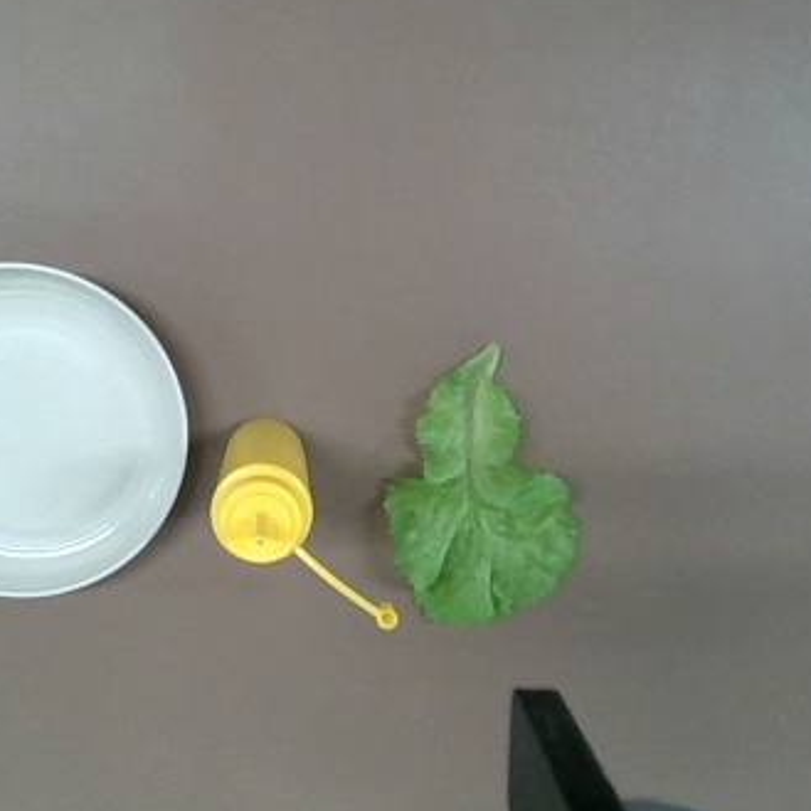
Input: Lateral offset, tool tip to the green lettuce leaf? Reply in plain English.
Output: My estimate is 0.126 metres right.
Input: From the camera, how far is the yellow squeeze bottle? Reply in plain English.
Output: About 0.436 metres.
Input: How far forward until the jaws are level with the green lettuce leaf? Reply in plain English.
Output: Approximately 0.409 metres.
Input: is it lined up with the yellow squeeze bottle within 0.03 metres or not
Output: No.
